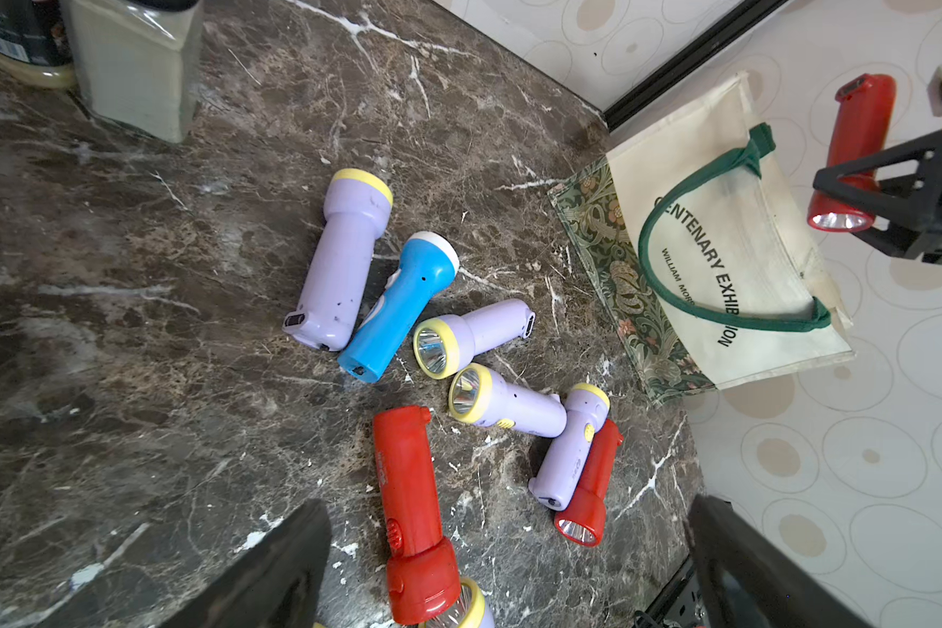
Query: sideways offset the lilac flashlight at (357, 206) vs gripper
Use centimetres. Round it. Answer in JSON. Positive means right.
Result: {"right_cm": -11}
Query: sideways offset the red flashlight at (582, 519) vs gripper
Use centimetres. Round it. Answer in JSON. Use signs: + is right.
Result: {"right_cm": 7}
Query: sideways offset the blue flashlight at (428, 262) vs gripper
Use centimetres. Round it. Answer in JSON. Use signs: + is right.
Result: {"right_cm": -6}
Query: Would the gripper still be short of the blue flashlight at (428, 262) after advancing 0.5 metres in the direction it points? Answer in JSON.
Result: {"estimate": false}
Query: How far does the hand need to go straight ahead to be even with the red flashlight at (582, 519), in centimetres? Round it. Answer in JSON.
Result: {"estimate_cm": 15}
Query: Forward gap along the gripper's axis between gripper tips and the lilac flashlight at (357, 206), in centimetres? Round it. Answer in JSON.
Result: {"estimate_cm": 20}
